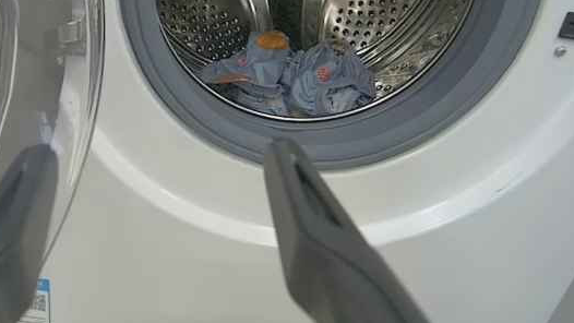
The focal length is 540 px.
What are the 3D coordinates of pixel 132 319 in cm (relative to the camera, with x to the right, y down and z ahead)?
(-15.8, 16.1, 55.9)

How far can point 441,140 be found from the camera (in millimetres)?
485

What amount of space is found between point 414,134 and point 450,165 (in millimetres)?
45

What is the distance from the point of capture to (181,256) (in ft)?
1.685

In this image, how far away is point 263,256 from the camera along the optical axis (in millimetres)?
519

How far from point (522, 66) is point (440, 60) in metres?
0.059

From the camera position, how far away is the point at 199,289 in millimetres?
538

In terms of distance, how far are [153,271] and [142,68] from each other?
0.688 ft

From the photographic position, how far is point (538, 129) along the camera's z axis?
0.482m

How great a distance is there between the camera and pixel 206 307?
1.812 ft

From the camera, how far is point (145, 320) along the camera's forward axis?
1.839ft

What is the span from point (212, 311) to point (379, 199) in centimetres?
19.8

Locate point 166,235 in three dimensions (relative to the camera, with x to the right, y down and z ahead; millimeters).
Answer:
(-111, 68, 497)

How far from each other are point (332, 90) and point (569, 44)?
22.1 cm

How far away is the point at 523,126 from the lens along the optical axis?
1.574ft

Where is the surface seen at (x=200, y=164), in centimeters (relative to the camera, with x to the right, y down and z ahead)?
(-7.7, 0.4, 47.8)

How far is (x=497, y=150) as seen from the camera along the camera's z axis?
1.613ft

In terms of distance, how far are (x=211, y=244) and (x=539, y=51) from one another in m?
0.315
